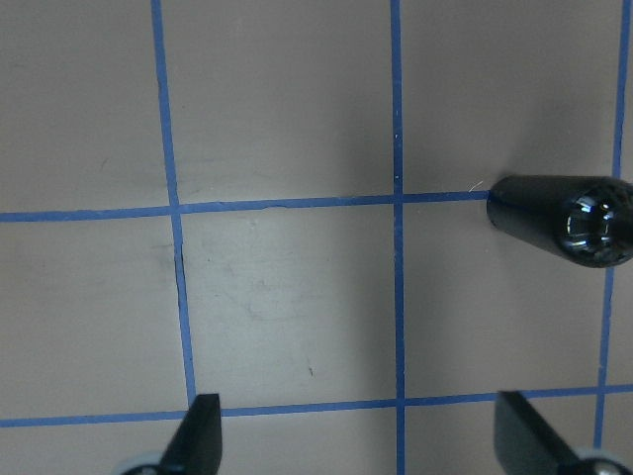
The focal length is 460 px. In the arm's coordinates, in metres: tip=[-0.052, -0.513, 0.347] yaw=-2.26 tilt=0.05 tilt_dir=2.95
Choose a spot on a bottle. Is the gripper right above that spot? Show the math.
Bottle: pixel (577, 218)
Going straight down, the gripper lands at: (323, 244)
Error right in the image ≈ 0.186 m
Error up in the image ≈ 0.043 m
Image right, in the arm's axes = (cos(yaw), sin(yaw)) = (cos(-2.26), sin(-2.26)) = (-0.636, -0.772)
Image up, in the arm's axes = (-sin(yaw), cos(yaw)) = (0.772, -0.636)
Move = error right × image right + error up × image up = 0.186 × (-0.636, -0.772) + 0.043 × (0.772, -0.636) = (-0.085, -0.171) m
Goal = tip + move = (-0.052, -0.513) + (-0.085, -0.171) = (-0.137, -0.684) m
Length of the move = √((-0.085)² + (-0.171)²) = 0.191 m
Lined up (within 0.02 m)? 0.191 ≥ 0.02, so no
